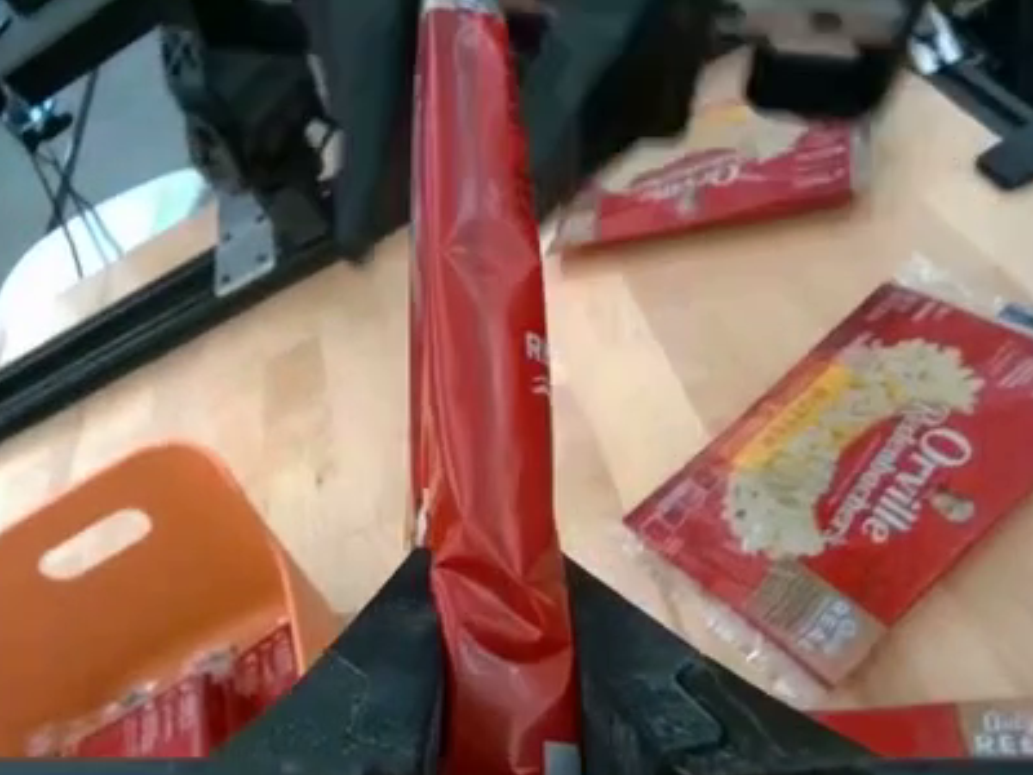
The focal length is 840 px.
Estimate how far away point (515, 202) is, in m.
0.097
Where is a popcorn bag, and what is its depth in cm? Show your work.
Pixel: (946, 399)
Opposite edges: (729, 604), (1027, 310)
Size in the image = √((1027 - 729)² + (604 - 310)²) = 419 px
Physical size ≈ 16.8 cm
Distance = focal length · physical size / size in the image = 840 · 16.8 / 419 = 33.7 cm
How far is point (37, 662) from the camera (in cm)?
40.4
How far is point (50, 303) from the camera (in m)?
0.750
